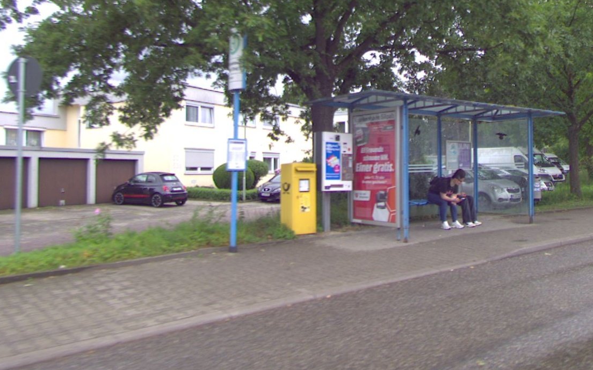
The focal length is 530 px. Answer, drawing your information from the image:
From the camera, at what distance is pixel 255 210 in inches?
449

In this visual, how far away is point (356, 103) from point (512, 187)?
31.7 feet

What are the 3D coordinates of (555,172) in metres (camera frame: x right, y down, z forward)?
(13.35, -0.60, 26.60)

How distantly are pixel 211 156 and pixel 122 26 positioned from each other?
22.0 metres

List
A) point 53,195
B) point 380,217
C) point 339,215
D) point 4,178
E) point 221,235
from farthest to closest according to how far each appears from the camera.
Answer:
point 53,195, point 4,178, point 339,215, point 380,217, point 221,235

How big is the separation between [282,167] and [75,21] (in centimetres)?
461

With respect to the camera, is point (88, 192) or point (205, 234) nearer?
point (205, 234)

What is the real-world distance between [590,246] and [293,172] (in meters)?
4.97

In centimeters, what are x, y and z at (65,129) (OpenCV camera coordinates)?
(-1460, -344, 3476)

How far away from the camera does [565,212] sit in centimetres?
1275

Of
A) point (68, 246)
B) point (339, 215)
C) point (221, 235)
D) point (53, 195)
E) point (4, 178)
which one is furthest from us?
point (53, 195)

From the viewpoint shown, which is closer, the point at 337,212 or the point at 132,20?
the point at 132,20

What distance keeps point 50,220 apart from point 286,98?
8756 mm

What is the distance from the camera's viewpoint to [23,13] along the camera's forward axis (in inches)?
441

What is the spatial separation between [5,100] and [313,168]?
5.58 metres

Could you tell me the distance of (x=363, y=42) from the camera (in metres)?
12.4

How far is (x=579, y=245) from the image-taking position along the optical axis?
8.34 m

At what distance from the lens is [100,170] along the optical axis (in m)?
25.5

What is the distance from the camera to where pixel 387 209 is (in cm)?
925

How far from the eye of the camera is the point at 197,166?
31.0 m

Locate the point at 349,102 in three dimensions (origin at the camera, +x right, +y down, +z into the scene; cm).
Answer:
(103, -153, 1009)

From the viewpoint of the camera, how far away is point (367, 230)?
10.0m

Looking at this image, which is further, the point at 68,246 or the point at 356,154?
the point at 356,154
